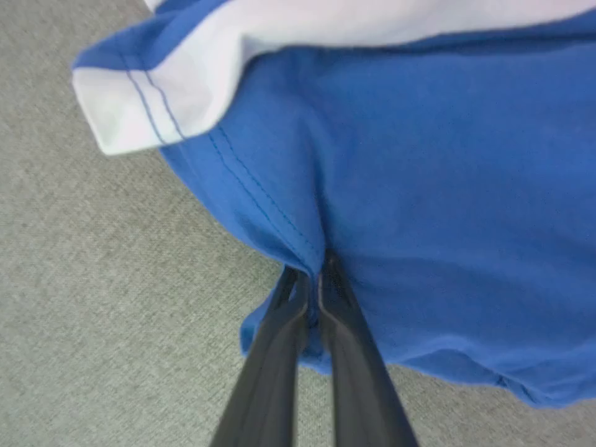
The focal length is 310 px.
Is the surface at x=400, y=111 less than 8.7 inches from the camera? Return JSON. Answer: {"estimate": true}
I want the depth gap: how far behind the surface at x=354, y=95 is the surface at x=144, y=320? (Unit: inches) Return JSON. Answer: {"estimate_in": 1.5}
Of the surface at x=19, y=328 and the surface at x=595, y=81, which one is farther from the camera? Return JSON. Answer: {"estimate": "surface at x=19, y=328"}
